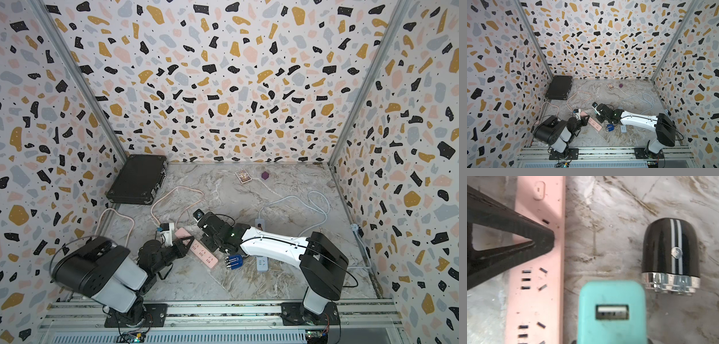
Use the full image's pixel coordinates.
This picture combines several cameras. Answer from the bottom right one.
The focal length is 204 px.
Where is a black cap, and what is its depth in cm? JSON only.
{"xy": [669, 255], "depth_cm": 19.2}
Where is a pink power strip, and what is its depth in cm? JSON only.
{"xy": [536, 305], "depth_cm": 17.3}
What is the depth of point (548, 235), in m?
0.160
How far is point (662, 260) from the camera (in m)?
0.192
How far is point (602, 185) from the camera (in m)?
0.236
